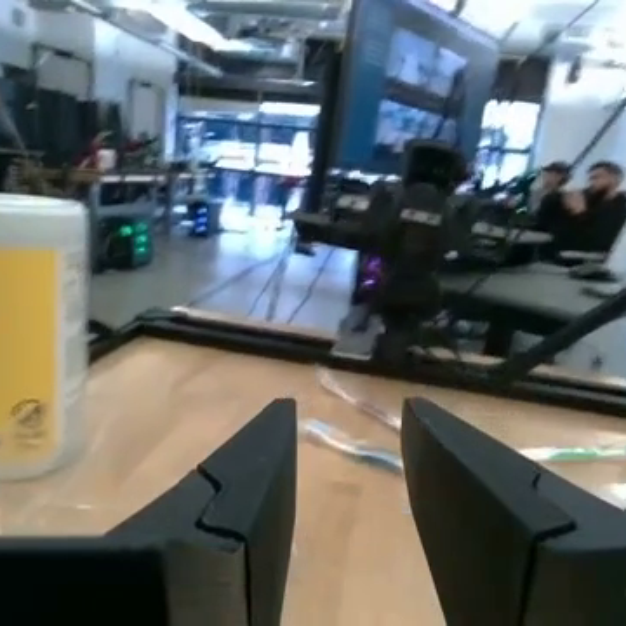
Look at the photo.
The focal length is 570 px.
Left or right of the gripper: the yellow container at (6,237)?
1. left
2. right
1
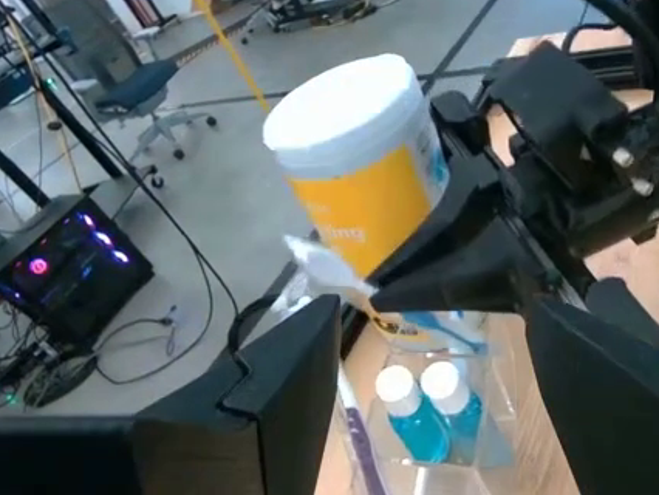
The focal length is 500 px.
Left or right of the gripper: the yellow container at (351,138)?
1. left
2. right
1
